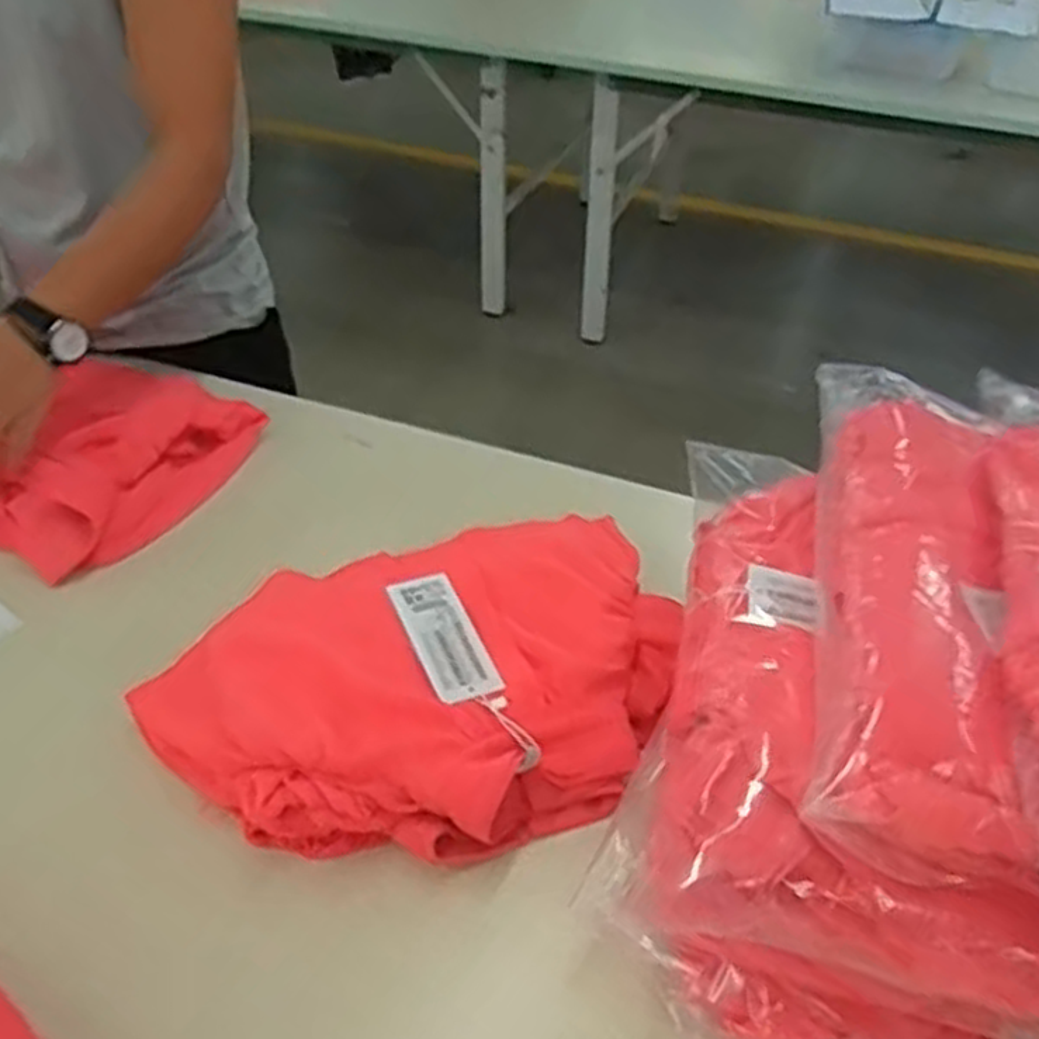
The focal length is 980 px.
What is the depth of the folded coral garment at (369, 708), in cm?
74.6
